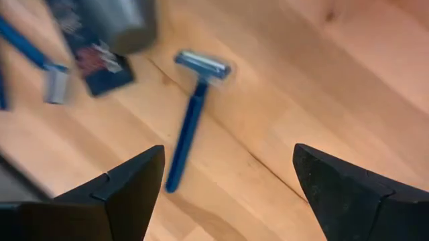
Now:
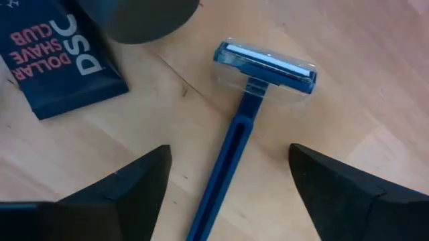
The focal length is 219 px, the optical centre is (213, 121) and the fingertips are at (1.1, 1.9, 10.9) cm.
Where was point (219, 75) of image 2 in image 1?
[182, 71]
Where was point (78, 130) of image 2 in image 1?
[111, 104]
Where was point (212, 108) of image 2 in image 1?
[182, 92]
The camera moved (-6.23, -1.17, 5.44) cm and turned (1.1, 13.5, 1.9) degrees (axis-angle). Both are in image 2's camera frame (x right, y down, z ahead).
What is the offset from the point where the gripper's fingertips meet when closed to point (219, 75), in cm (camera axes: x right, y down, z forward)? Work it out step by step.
Match in image 1: (182, 71)
Lens distortion: small
With the camera's turn undone = (182, 71) rotated by (-1.1, -13.5, -1.9) degrees = (125, 74)
Disparity in x = 125 - 219 = -94 px
Pixels from centre = 125 - 213 = -88 px
Depth = (focal length × move right - pixels from centre × move ahead) / disparity = (219 × (-6.23) - (-88) × 5.44) / (-94) = (-1364.37 - (-478.72)) / (-94) = -885.65 / (-94) = 9.4 cm
Right of the camera = (x - centre x) × depth / focal length = (219 - 213) × 9.4 / 219 = 0.3 cm
Down from the camera = (y - centre y) × depth / focal length = (75 - 121) × 9.4 / 219 = -2.0 cm
Offset = (right, down, depth) - fingertips = (0.3, -2.0, 9.4) - (1.1, 1.9, 10.9) = (-0.8, -3.9, -1.5) cm
Between the fingers? no
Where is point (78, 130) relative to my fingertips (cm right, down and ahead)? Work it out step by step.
Match in image 1: (111, 104)
Lens distortion: small
With the camera's turn undone = (111, 104) rotated by (-1.1, -13.5, -1.9) degrees = (39, 111)
Disparity in x = 39 - 78 = -39 px
Pixels from centre = 39 - 213 = -174 px
Depth = (focal length × move right - pixels from centre × move ahead) / disparity = (219 × (-6.23) - (-174) × 5.44) / (-39) = (-1364.37 - (-946.56)) / (-39) = -417.81 / (-39) = 10.7 cm
Right of the camera ≈ -6.8 cm
Down from the camera ≈ 0.4 cm
Offset = (right, down, depth) - fingertips = (-6.8, 0.4, 10.7) - (1.1, 1.9, 10.9) = (-7.9, -1.5, -0.2) cm
Between the fingers? no
